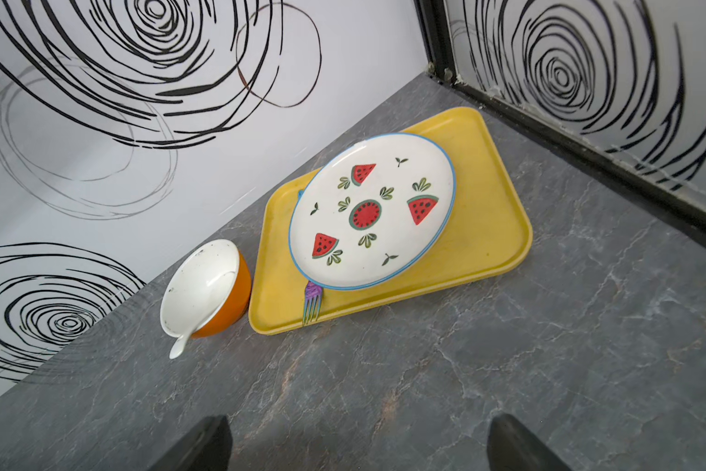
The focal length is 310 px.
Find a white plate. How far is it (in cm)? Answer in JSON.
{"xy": [372, 209], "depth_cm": 36.2}
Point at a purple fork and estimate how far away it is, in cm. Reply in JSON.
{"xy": [312, 301], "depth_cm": 34.2}
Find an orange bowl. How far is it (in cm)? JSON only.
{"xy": [206, 289], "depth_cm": 41.0}
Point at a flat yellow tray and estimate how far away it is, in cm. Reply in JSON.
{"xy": [490, 218], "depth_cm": 29.8}
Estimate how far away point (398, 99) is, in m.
0.470
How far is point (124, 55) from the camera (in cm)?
37.5
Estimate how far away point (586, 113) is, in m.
0.326
